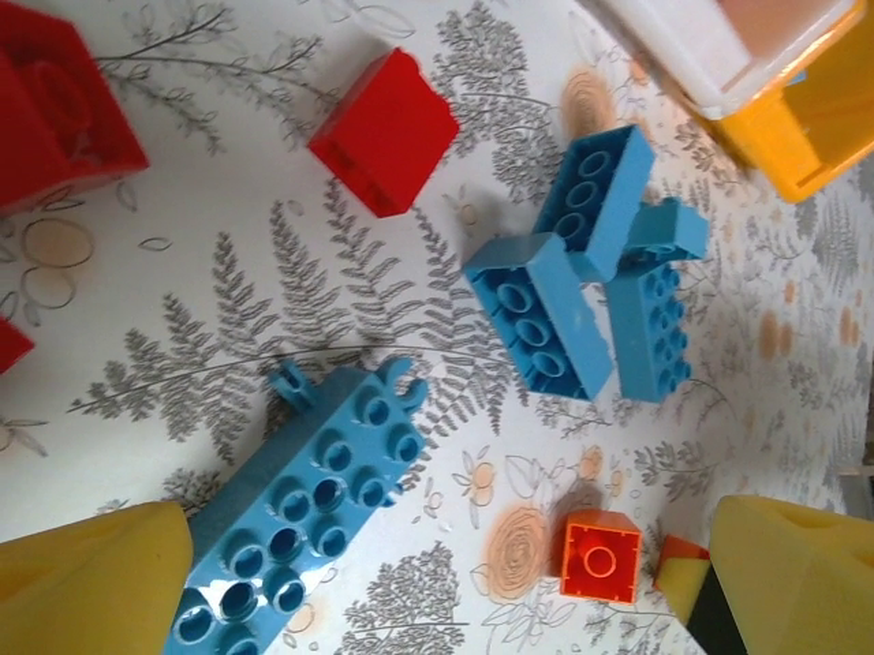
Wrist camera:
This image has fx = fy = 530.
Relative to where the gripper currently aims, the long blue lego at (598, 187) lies 6.0cm right and 3.0cm up.
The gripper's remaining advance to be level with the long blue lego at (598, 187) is 14.5cm.
